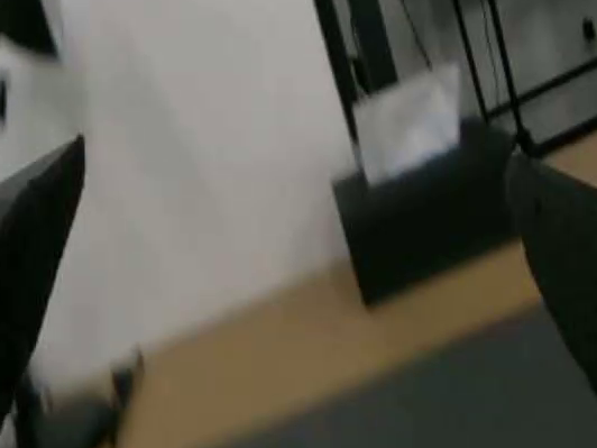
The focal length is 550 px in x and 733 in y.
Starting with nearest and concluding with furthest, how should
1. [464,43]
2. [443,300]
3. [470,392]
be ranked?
[470,392] < [443,300] < [464,43]

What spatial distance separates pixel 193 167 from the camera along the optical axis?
0.742 meters

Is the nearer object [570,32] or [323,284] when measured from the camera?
[323,284]

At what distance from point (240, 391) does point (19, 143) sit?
0.409 meters

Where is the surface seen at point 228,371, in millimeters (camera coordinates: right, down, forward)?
(-83, 128, 643)

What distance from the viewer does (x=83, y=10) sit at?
0.695m

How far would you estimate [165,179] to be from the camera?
74.2 cm

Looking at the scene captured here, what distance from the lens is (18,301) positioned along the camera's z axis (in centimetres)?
9.7

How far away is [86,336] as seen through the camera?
2.543ft

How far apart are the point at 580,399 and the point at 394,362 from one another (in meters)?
0.163

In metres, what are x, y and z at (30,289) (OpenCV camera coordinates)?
(-0.051, 0.009, 0.101)

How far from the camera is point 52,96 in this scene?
0.713 m

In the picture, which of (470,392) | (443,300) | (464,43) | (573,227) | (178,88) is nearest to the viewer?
(573,227)

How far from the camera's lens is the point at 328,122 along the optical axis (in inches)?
29.17

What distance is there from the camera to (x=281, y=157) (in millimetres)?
746

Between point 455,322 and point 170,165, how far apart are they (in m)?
0.401

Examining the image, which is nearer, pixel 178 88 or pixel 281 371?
pixel 281 371

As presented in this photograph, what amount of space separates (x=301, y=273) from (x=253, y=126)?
6.66 inches

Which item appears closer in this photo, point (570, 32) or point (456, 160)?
point (456, 160)

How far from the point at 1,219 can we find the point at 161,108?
658 mm

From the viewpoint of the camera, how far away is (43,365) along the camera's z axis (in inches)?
30.95

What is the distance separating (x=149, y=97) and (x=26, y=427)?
344 millimetres

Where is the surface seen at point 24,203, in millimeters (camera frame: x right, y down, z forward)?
(-52, -3, 99)
